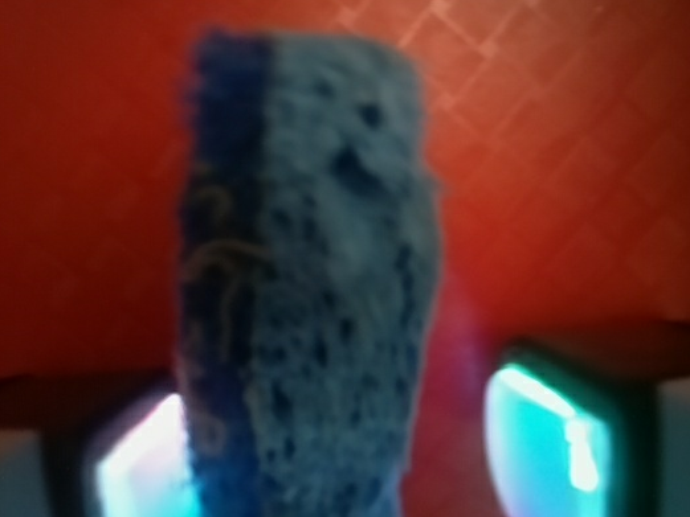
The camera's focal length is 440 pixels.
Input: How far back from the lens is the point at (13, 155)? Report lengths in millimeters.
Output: 63 millimetres
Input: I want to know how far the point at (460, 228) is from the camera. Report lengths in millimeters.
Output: 65 millimetres
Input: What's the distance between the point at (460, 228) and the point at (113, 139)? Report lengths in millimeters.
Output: 53 millimetres
